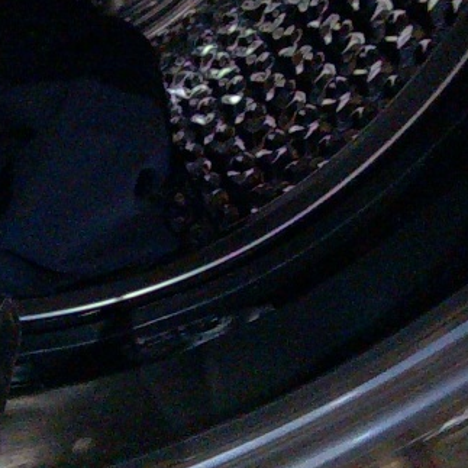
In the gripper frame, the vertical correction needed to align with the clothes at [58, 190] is 0.073 meters down.
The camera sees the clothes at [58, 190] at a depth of 0.300 meters.
